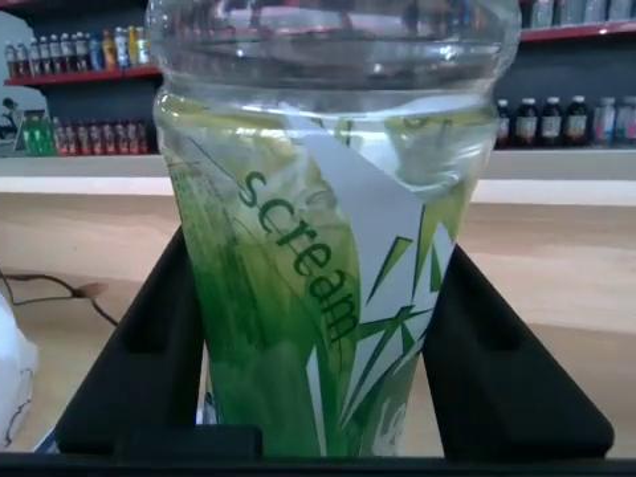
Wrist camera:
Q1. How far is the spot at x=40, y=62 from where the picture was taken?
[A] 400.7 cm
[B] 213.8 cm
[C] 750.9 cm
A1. B

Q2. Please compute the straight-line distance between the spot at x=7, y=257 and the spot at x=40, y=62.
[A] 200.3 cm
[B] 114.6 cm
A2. A

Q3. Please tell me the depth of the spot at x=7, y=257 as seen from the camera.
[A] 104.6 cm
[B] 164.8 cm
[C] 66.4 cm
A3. C

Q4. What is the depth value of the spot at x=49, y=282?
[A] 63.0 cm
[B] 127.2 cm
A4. A

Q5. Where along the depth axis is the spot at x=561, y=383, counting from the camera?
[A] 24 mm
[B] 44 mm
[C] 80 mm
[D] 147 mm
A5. C

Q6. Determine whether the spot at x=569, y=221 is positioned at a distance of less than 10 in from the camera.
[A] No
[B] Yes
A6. A

